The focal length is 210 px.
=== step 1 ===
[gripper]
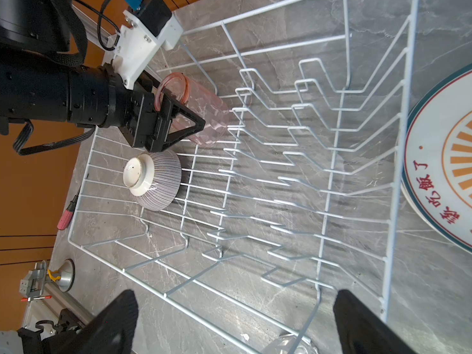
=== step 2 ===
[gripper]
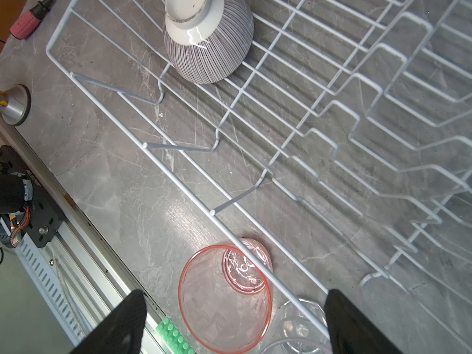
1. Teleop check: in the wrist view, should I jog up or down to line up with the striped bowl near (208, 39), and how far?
up 10.7 centimeters
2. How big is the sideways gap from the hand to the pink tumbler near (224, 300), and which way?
left 1.6 centimeters
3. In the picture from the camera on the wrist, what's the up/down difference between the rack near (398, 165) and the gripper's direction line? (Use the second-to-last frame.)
up 2.4 centimeters
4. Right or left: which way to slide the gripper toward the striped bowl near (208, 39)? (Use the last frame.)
left
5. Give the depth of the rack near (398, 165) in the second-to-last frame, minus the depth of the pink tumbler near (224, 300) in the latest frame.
-11.5 centimeters
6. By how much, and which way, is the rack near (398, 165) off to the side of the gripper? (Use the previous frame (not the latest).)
right 12.0 centimeters
